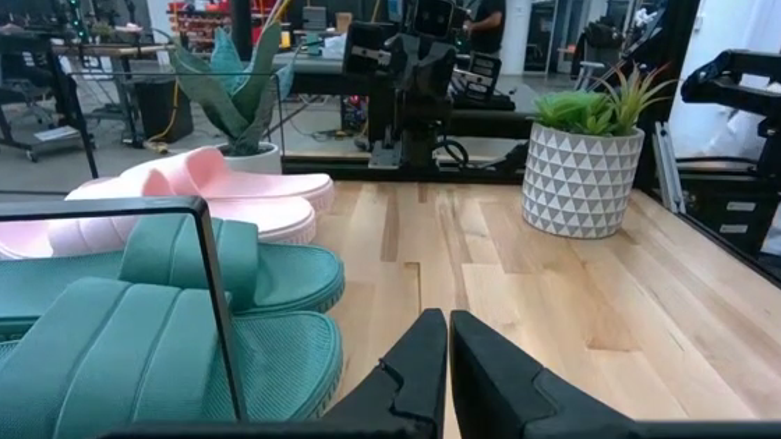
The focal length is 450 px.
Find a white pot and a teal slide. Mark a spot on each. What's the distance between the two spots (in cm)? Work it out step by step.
White pot: at (579, 166), depth ≈ 66.1 cm
Teal slide: at (279, 278), depth ≈ 34.4 cm
Offset in the image plane ≈ 38.0 cm
Depth offset = 66.1 - 34.4 = 31.7 cm
Total distance = sqrt(offset in the image plane^2 + depth offset^2) = sqrt(38.0^2 + 31.7^2) = 49.5 cm
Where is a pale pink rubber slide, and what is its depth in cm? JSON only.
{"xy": [198, 173], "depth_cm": 56.1}
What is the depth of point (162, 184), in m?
0.454
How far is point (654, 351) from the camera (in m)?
0.434
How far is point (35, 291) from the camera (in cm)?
31.3
